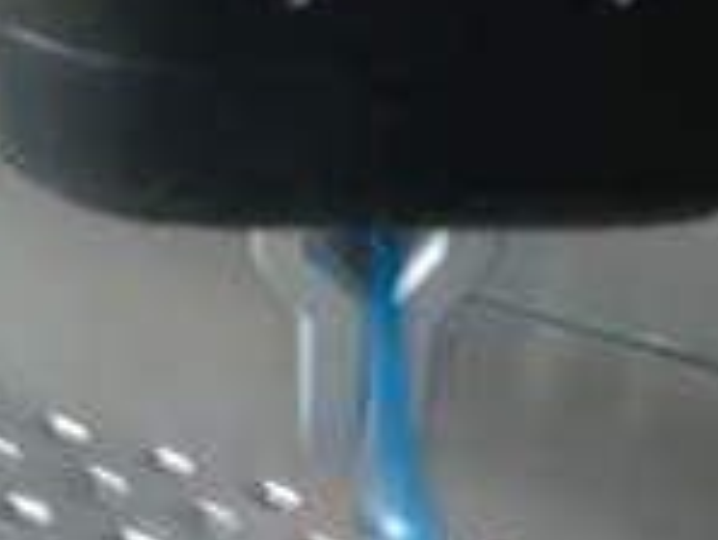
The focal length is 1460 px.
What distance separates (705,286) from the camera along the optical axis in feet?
1.086

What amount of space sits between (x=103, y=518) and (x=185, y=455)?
2.1cm

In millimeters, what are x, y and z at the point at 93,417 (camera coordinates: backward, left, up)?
(-263, 48, -27)

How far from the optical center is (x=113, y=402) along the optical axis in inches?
10.50

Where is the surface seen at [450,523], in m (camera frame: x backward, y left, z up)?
(-0.263, -0.016, -0.045)

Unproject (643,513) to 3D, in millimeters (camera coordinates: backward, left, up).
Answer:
(-276, -53, -45)

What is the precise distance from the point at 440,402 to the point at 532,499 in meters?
0.027

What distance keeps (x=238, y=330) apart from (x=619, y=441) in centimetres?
7.7

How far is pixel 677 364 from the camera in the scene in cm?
31.0

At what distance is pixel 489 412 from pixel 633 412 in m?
0.031

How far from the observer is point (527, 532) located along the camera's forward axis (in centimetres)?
26.6

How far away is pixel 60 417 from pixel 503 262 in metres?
0.108

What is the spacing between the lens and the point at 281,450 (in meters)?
0.267

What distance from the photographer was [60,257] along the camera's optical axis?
0.293 meters

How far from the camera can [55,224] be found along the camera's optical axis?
30.0 cm

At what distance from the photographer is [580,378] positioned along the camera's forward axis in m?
0.300

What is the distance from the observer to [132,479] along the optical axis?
0.254 meters

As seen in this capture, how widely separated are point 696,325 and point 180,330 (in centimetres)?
11.2
